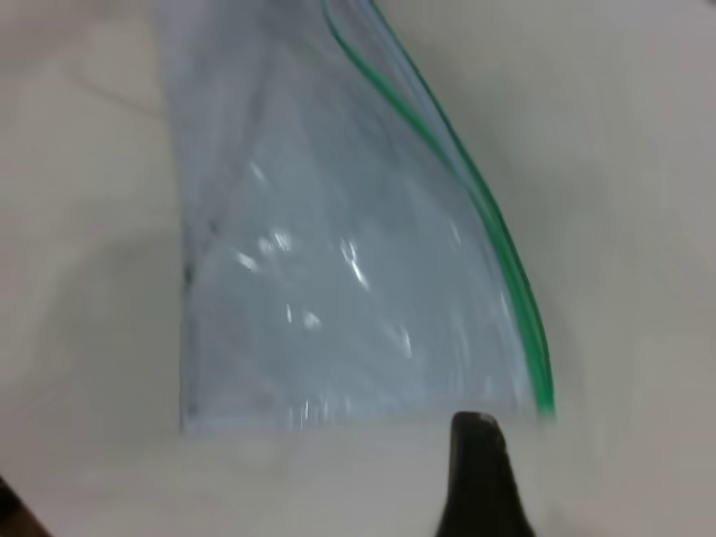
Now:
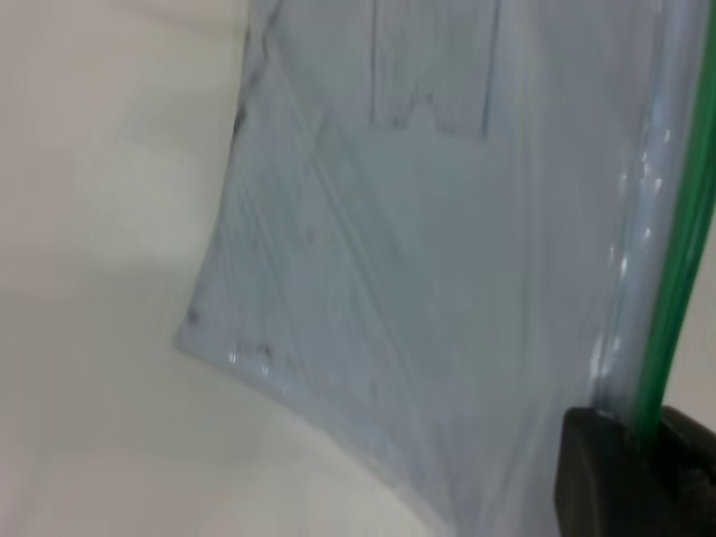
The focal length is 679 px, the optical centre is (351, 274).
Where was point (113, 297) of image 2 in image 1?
[148, 300]
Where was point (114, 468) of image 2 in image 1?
[165, 407]
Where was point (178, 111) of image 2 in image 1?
[174, 175]
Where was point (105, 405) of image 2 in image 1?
[153, 369]
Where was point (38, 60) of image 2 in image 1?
[72, 154]
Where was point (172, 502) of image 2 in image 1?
[207, 422]
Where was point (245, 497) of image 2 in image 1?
[255, 411]
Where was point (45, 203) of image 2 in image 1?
[91, 246]
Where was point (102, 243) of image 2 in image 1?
[135, 267]
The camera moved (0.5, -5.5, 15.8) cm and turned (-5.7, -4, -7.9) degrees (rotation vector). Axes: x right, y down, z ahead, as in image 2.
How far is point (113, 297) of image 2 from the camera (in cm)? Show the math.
In image 1: (148, 300)
Lens distortion: small
Without the rotation = (148, 300) rotated by (5.7, 4, 7.9) degrees = (201, 208)
Shift in y = 208 - 297 = -89 px
Pixels from centre = 208 - 274 = -66 px
Depth = (focal length * move down - pixels from centre * move ahead) / shift = (679 * (-5.5) - (-66) * 15.8) / (-89) = (-3734.5 - (-1042.8)) / (-89) = -2691.7 / (-89) = 30.2 cm
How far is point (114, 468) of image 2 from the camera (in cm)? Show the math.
In image 1: (165, 407)
Lens distortion: small
Without the rotation = (165, 407) rotated by (5.7, 4, 7.9) degrees = (206, 314)
Shift in y = 314 - 468 = -154 px
Pixels from centre = 314 - 274 = 40 px
Depth = (focal length * move down - pixels from centre * move ahead) / shift = (679 * (-5.5) - 40 * 15.8) / (-154) = (-3734.5 - 632) / (-154) = -4366.5 / (-154) = 28.4 cm
